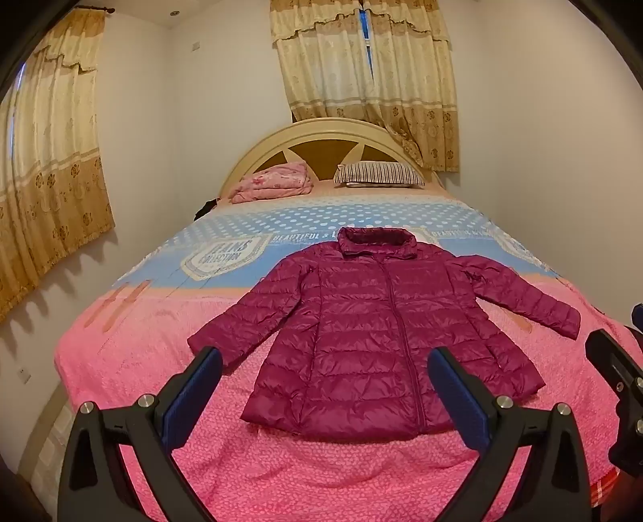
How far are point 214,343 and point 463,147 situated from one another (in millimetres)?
2289

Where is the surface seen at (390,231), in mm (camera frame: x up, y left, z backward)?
(137, -207, -737)

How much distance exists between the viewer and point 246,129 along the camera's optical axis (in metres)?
1.816

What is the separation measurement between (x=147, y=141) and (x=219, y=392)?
225.6cm

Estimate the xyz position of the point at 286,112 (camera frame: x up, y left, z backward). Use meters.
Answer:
(1.372, 0.309, -1.734)

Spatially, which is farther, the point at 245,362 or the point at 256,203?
the point at 256,203

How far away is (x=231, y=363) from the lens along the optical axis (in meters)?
0.380

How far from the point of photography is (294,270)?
1.945 feet

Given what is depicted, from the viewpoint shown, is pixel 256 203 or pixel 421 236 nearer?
pixel 421 236

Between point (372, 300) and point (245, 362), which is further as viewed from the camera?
point (372, 300)

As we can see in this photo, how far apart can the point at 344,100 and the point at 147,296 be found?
76.33 inches

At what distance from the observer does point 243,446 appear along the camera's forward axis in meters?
0.266

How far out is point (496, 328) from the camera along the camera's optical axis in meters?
0.387

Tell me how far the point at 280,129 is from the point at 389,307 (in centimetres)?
186.9

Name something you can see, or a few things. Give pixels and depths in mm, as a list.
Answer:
- magenta quilted puffer jacket [361, 341]: 401 mm
- pink bedspread [281, 474]: 238 mm

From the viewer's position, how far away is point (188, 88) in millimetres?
1586

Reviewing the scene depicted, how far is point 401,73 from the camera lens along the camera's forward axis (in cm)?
142.5

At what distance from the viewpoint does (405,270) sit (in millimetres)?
590
